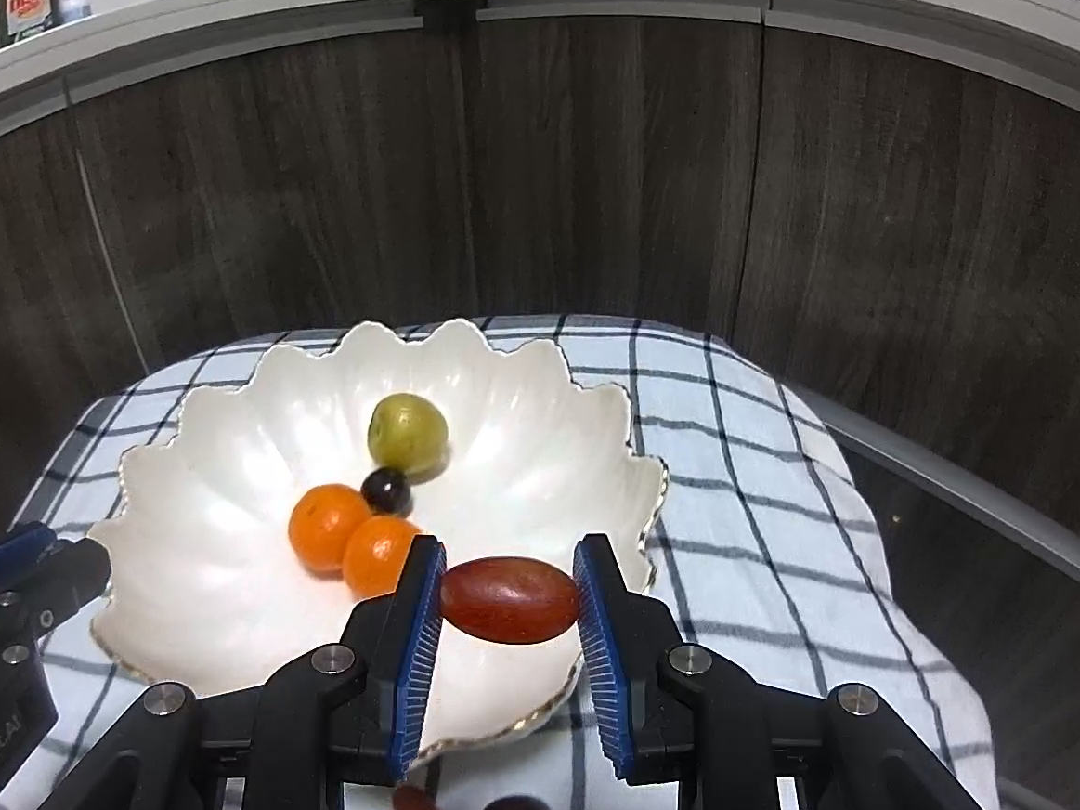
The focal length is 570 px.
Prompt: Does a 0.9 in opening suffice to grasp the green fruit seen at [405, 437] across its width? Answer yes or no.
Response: no

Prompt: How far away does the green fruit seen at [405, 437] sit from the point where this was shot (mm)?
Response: It's about 317 mm away.

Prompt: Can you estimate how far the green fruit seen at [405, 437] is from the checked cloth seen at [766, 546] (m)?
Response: About 0.210 m, straight-line.

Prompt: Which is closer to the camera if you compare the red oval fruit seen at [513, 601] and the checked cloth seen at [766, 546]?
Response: The red oval fruit is closer.

